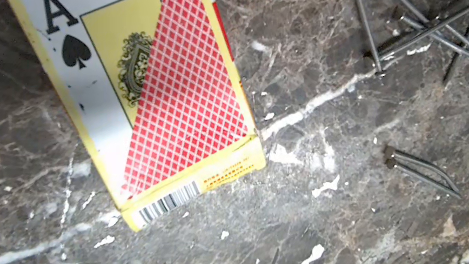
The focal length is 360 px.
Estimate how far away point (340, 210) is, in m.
0.212
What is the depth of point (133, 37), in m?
0.136
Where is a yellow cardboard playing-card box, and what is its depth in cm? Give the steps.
Pixel: (113, 2)
Edges: (63, 102), (221, 22)
Span in pixels = sqrt((221 - 63)**2 + (102 - 22)**2) = 177 px
Actual span ~ 6.5 cm
Distance = focal length * actual span / span in pixels = 360 * 6.5 / 177 = 13.2 cm
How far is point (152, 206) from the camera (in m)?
0.151
